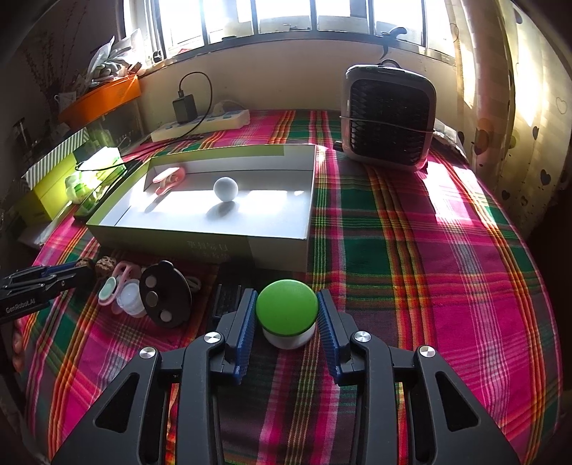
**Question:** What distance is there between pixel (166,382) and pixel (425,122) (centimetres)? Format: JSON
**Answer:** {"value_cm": 30.3}

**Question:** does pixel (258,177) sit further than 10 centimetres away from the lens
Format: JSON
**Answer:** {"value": true}

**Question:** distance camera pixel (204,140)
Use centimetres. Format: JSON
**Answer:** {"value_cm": 37.3}

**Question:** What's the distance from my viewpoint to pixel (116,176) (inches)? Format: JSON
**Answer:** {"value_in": 13.3}

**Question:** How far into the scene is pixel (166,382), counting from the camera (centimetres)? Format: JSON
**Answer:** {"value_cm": 6.3}

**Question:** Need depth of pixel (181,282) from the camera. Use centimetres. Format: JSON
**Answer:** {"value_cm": 13.4}

